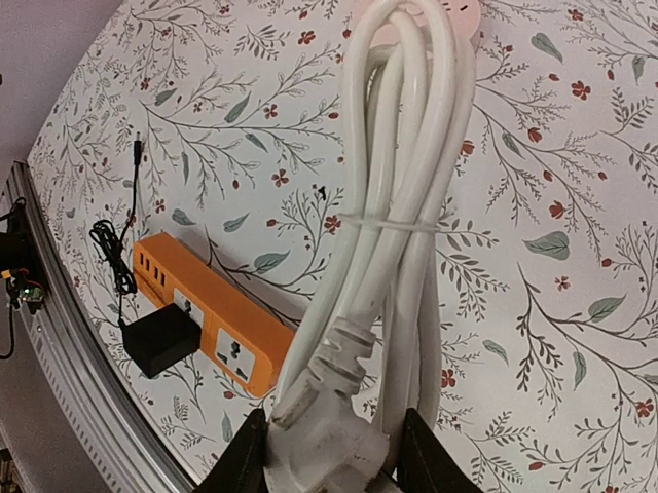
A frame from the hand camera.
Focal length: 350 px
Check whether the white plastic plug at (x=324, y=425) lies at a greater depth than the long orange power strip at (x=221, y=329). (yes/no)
No
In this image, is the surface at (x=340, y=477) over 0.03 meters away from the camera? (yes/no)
Yes
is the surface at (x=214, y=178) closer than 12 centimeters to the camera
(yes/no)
No
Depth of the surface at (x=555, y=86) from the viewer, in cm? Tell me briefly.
In camera coordinates, the surface at (x=555, y=86) has a depth of 20.8 centimeters.
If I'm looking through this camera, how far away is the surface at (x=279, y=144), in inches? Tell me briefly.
The camera is separated from the surface at (x=279, y=144) by 10.8 inches.
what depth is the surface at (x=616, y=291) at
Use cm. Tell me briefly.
The depth of the surface at (x=616, y=291) is 18.3 centimeters.
